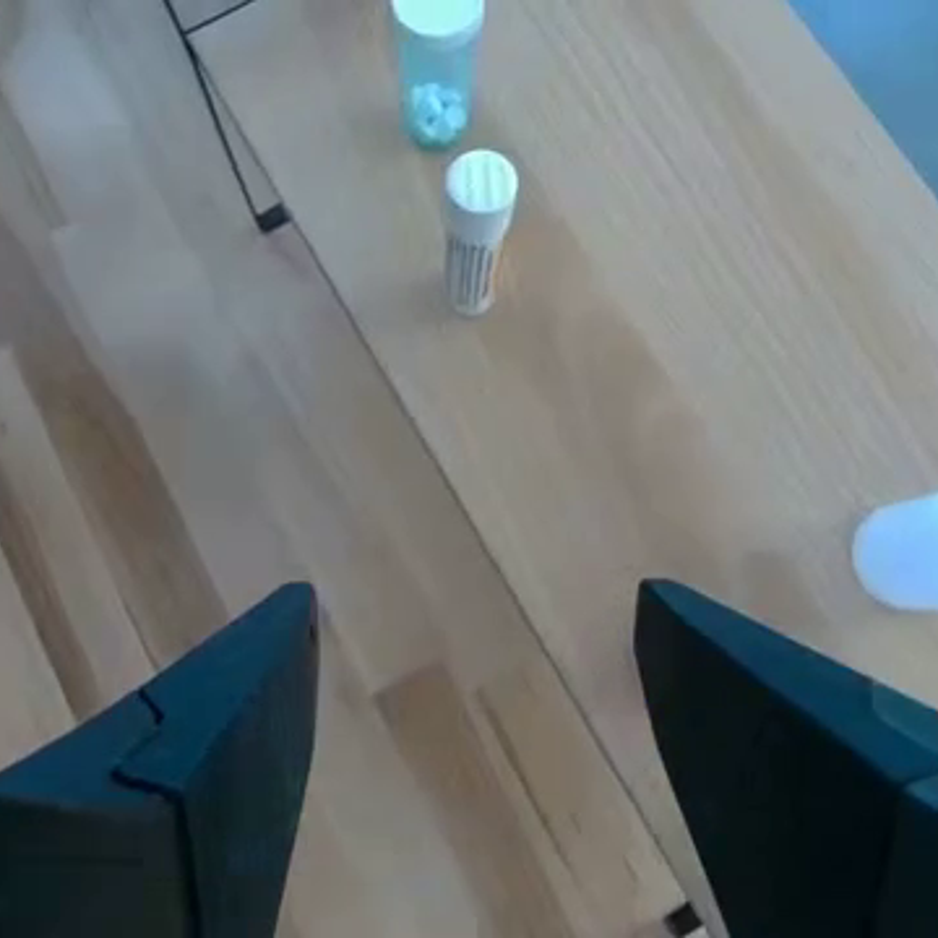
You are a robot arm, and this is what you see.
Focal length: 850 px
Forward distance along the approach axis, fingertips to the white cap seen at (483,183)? 13.1 centimetres.
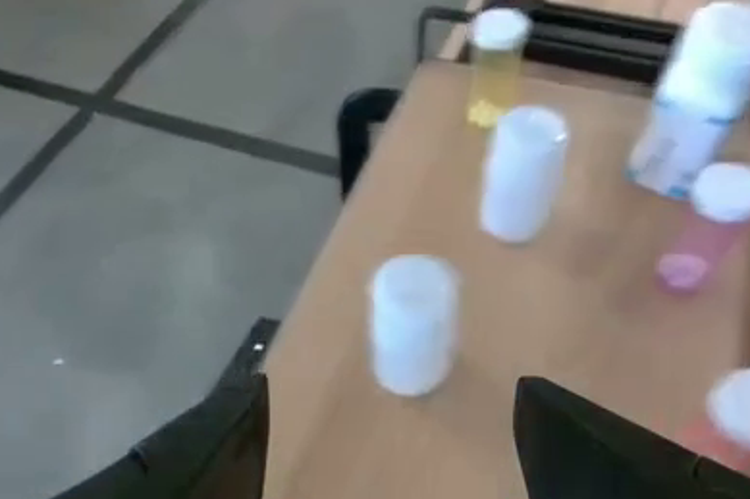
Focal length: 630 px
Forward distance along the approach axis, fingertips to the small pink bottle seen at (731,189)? 14.6 centimetres.
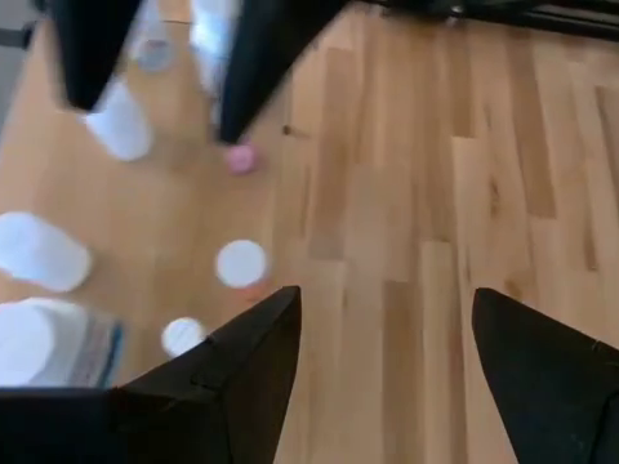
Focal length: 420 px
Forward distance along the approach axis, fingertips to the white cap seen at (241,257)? 11.6 centimetres.
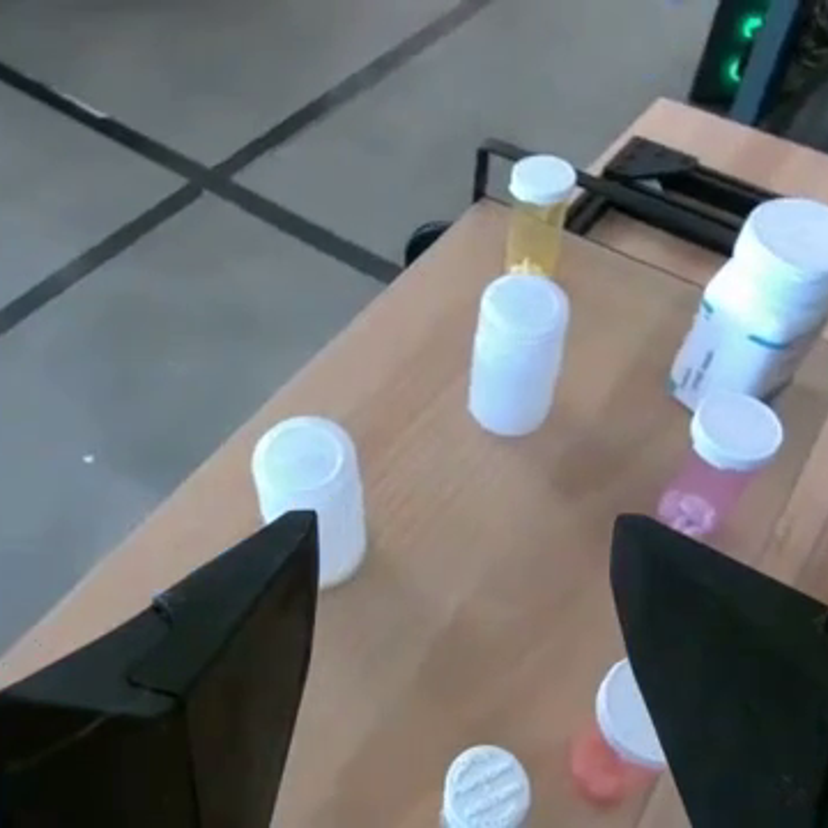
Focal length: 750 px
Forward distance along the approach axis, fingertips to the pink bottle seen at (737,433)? 11.8 centimetres.
